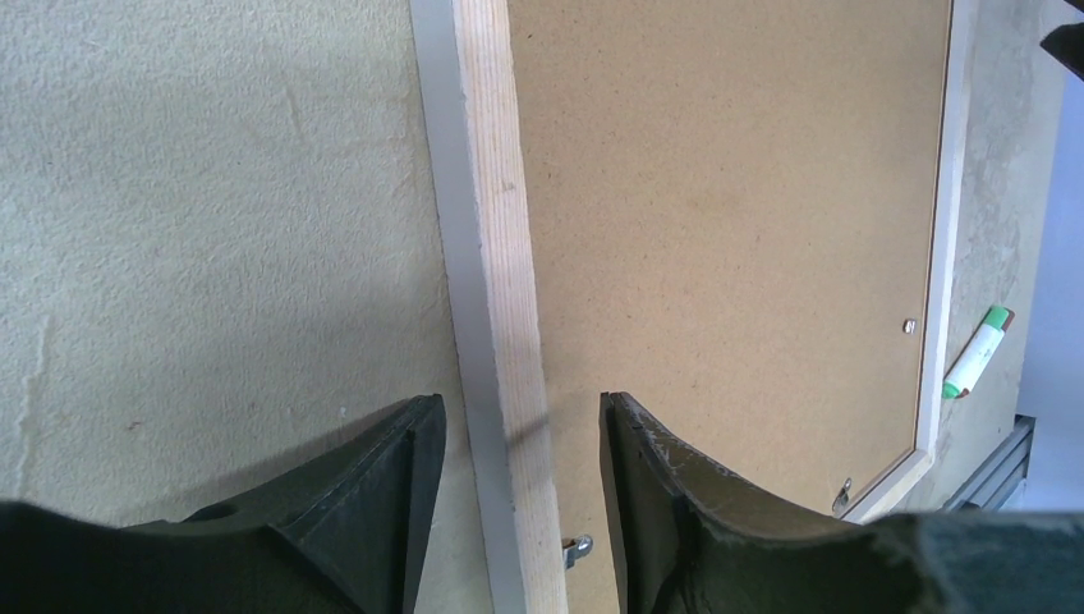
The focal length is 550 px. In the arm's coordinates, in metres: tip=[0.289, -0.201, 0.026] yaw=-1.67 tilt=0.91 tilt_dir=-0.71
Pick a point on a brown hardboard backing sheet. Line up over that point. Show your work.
Brown hardboard backing sheet: pixel (731, 120)
Where the gripper would land: (511, 401)
Gap right in the image ≈ 0.104 m
Gap up in the image ≈ 0.090 m
Image right, in the arm's axes = (cos(yaw), sin(yaw)) = (cos(-1.67), sin(-1.67)) = (-0.099, -0.995)
Image up, in the arm's axes = (-sin(yaw), cos(yaw)) = (0.995, -0.099)
Move = gap right × image right + gap up × image up = 0.104 × (-0.099, -0.995) + 0.090 × (0.995, -0.099) = (0.079, -0.112) m
Goal = tip + move = (0.289, -0.201) + (0.079, -0.112) = (0.368, -0.313) m
Length of the move = √(0.079² + (-0.112)²) = 0.137 m
Lined up before the move (within 0.02 m)? 0.137 ≥ 0.02, so no
